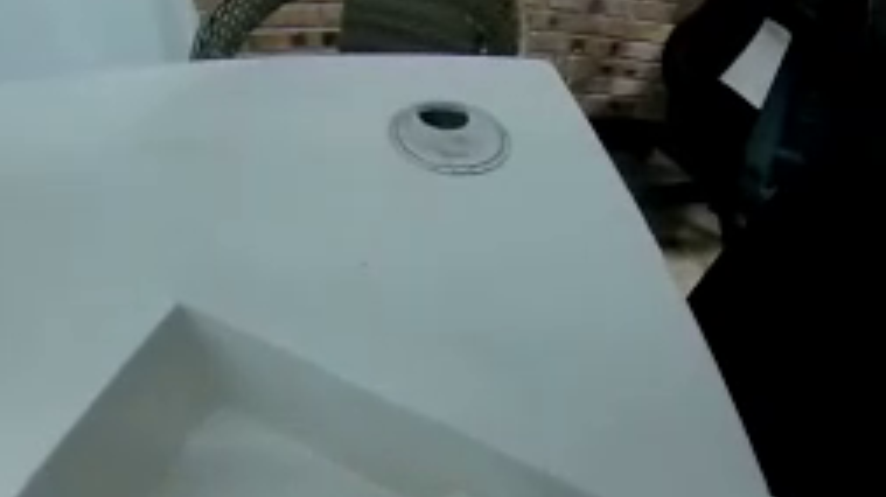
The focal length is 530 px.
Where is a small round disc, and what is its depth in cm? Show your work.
Location: (457, 141)
Edge pixels: (393, 138), (506, 138)
Span in the image = 506 - 393 = 113 px
Actual span ≈ 6.4 cm
Depth = focal length * actual span / span in the image = 530 * 6.4 / 113 = 30.0 cm
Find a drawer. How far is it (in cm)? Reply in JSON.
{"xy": [313, 379], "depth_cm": 12.8}
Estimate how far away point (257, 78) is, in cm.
30.8
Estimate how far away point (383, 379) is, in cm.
12.2
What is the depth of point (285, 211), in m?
0.243
